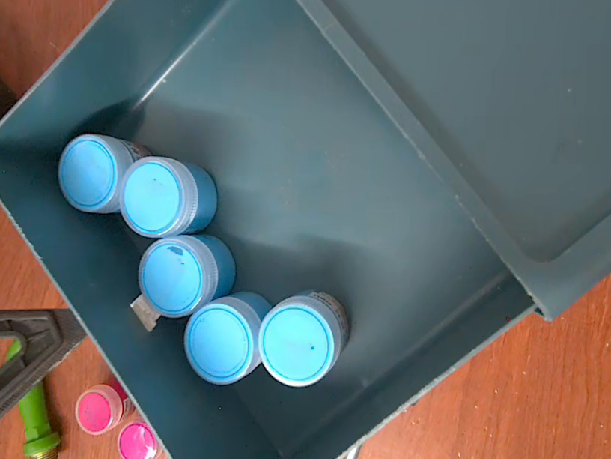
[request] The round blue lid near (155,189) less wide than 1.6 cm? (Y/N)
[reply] N
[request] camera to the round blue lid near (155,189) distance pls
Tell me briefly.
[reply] Depth: 25.8 cm.
